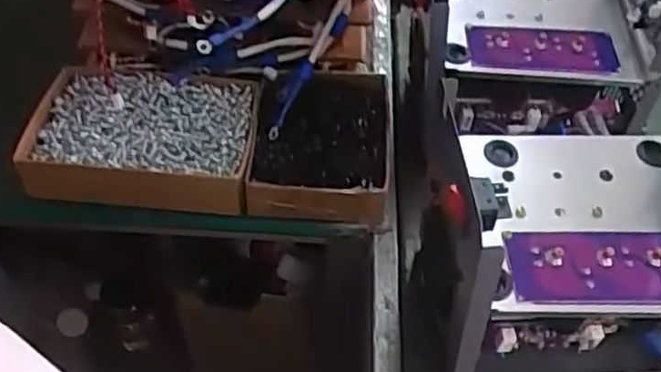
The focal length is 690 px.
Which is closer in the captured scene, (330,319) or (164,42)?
(164,42)

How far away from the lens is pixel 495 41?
63.8 centimetres

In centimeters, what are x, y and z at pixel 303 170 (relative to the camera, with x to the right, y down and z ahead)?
(-2.6, -1.5, 66.7)

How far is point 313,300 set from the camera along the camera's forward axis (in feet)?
3.543

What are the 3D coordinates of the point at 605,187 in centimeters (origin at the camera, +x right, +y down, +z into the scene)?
(20.8, 0.1, 52.0)

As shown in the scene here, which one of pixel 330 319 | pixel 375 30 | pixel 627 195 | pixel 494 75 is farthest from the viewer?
pixel 330 319

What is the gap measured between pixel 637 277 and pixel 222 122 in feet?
1.323

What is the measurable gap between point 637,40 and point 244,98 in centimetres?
38.1

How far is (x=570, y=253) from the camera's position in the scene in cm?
46.9

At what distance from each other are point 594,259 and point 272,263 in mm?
679

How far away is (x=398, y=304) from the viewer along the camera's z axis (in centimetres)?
59.2

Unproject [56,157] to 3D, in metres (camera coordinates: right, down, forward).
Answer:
(-0.258, -0.027, 0.645)

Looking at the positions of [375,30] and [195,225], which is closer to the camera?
[195,225]

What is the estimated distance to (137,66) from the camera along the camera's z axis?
0.744 m

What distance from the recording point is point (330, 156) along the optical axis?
2.222 ft

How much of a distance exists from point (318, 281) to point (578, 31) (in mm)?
577

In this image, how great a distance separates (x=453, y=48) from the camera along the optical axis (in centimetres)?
62.4

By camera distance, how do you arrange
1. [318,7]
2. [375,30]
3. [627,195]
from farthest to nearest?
[375,30], [318,7], [627,195]

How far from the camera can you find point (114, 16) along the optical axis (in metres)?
0.725

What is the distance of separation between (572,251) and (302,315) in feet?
2.194

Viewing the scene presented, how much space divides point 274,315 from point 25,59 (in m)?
0.541

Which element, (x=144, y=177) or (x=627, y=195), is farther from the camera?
(x=144, y=177)

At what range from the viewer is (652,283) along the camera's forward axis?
46.8 cm
